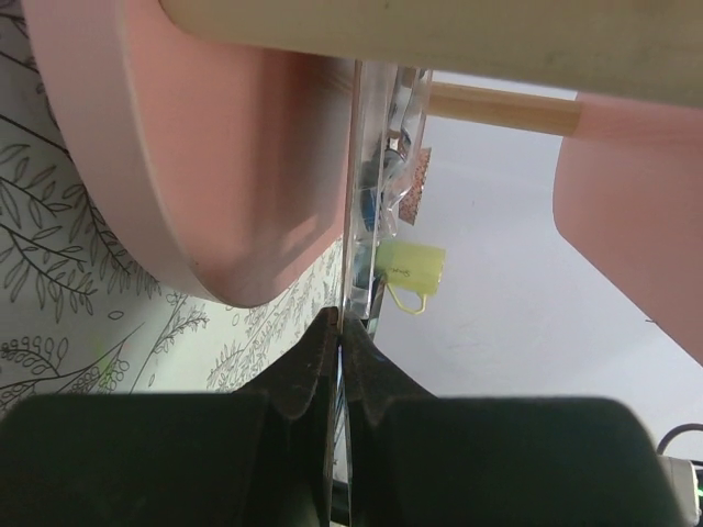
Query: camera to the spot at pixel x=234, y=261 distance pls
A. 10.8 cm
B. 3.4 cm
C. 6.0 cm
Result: A. 10.8 cm
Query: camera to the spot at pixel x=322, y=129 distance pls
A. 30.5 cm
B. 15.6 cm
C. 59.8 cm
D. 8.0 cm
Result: B. 15.6 cm
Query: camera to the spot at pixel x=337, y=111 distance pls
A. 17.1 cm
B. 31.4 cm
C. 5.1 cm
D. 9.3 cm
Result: A. 17.1 cm
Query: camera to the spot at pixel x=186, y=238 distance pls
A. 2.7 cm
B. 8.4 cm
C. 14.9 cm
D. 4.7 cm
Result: B. 8.4 cm
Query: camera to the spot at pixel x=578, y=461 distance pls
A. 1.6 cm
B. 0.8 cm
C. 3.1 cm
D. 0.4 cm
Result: C. 3.1 cm
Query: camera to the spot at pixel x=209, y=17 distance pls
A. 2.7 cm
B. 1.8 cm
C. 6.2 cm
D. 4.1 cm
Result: C. 6.2 cm
